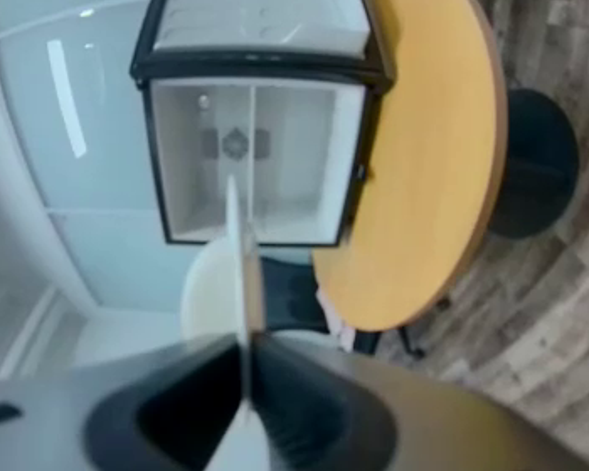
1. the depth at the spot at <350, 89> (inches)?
17.4 in from the camera.
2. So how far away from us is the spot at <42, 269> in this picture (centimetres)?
Around 146.2 cm.
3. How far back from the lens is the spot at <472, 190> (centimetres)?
Roughly 28.0 cm from the viewpoint.
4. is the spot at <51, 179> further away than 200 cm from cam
Nope.
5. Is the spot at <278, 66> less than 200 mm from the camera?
Nope.
